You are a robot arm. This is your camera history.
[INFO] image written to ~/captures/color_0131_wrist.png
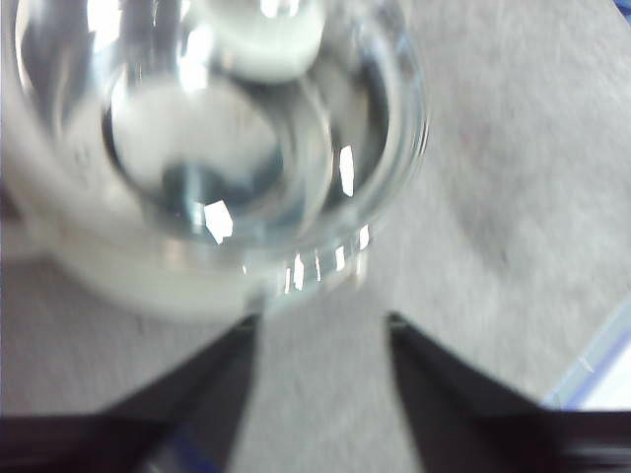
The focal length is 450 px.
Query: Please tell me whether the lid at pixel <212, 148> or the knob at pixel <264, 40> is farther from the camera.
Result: lid
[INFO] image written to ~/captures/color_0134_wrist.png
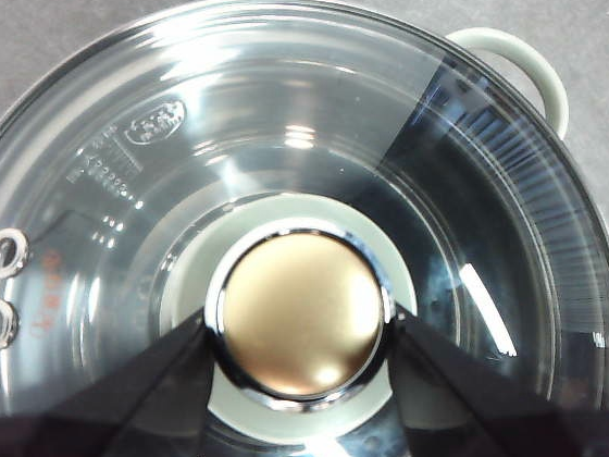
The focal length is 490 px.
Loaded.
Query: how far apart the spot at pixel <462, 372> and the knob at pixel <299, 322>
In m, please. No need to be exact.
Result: 0.03
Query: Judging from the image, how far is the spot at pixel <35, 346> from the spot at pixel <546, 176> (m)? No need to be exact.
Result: 0.17
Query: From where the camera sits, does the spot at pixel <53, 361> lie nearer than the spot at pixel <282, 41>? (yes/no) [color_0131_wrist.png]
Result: no
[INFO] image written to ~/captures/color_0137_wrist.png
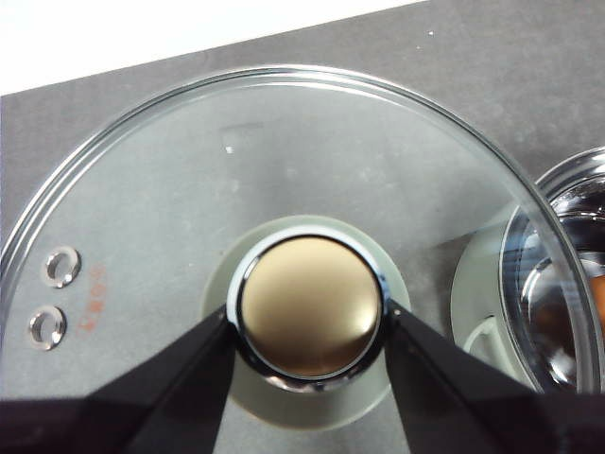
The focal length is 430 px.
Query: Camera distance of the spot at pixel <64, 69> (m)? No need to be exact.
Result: 0.54
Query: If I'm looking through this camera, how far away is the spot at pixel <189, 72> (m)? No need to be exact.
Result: 0.56
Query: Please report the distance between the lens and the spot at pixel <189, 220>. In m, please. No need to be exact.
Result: 0.49
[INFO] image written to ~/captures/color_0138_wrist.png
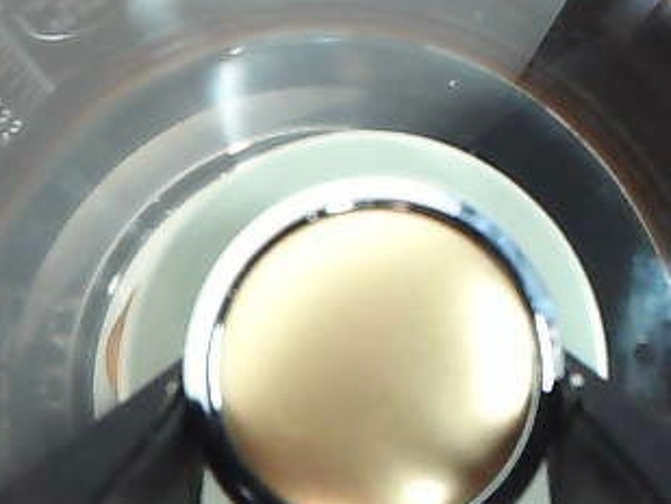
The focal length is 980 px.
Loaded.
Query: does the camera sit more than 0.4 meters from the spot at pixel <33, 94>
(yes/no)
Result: no
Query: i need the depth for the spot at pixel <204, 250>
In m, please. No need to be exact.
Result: 0.13
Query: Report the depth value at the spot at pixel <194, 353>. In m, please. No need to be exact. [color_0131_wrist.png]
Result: 0.32
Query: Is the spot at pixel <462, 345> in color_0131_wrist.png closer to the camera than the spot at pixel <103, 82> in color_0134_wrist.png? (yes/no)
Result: no
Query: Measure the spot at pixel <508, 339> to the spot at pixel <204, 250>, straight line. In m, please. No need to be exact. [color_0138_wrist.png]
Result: 0.04
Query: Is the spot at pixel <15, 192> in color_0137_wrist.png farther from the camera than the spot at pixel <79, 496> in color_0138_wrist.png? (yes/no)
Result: yes
